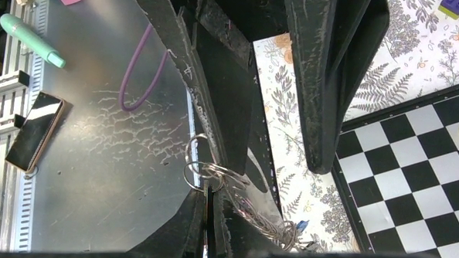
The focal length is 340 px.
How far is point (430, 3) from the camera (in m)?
0.515
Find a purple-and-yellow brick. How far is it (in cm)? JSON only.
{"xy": [454, 4], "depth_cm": 48.7}
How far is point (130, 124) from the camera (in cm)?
62.4
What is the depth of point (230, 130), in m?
0.156
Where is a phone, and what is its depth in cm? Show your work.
Pixel: (42, 117)
Opposite edges: (18, 167), (52, 97)
Size in pixels = sqrt((52 - 18)^2 + (167 - 97)^2) = 78 px
Real size ≈ 15.8 cm
Depth = focal length * real size / size in pixels = 340 * 15.8 / 78 = 68.9 cm
